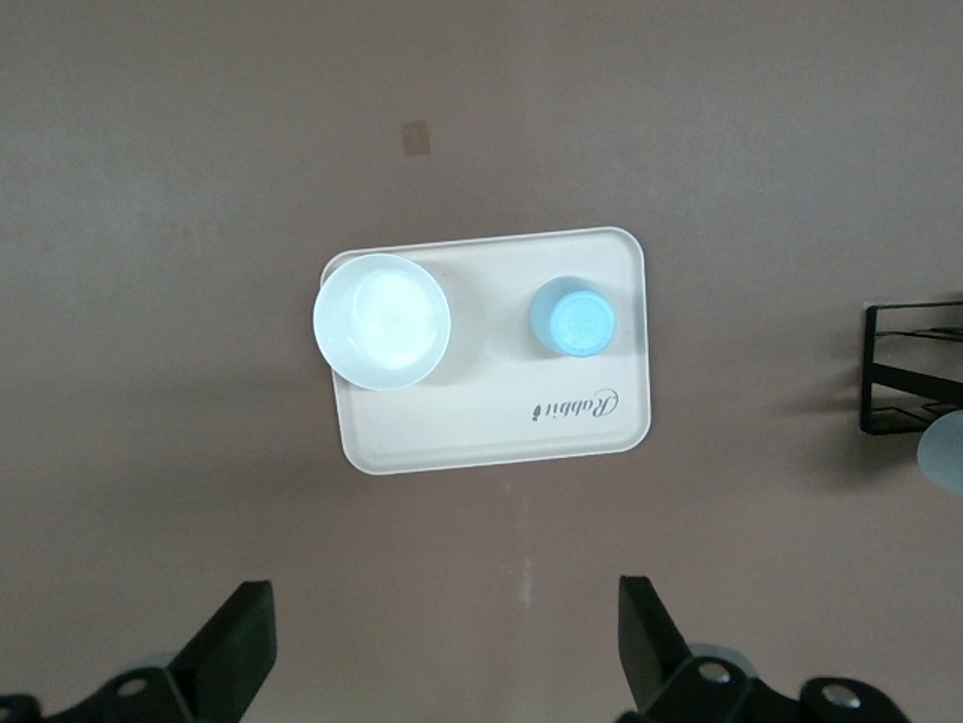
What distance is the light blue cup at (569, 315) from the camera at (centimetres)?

Around 46.8 centimetres

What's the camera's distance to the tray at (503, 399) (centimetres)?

Around 58.0 centimetres

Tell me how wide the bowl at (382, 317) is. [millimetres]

Around 118 millimetres

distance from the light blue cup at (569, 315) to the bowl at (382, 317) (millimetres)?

Around 181 millimetres

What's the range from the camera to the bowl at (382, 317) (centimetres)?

Around 54.6 centimetres

